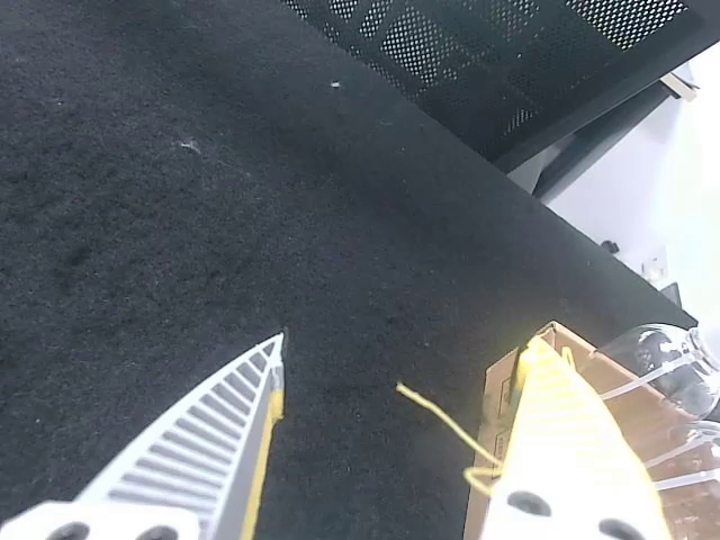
<question>From where this photo was taken, how far away is the spot at (453,237)?</question>
<answer>13.2 inches</answer>
<question>Tell me how far into the scene the spot at (309,349) sits, measured from the camera.</question>
<answer>9.2 inches</answer>
<question>For the log: distance between the spot at (129,237) and the spot at (39,311)?</question>
<answer>1.9 inches</answer>
<question>Distance of the spot at (218,117) relative to the spot at (28,160)?</question>
<answer>4.2 inches</answer>
<question>The spot at (242,245) and the spot at (39,311): which one is nearer to the camera?</question>
<answer>the spot at (39,311)</answer>
<question>What is the distance between the camera and the spot at (129,237)?</question>
<answer>8.8 inches</answer>
<question>How far is the spot at (218,117) from where the picture was taken?</question>
<answer>11.7 inches</answer>
<question>Next, the distance between the spot at (453,237) and the spot at (242,245).</question>
<answer>5.9 inches</answer>
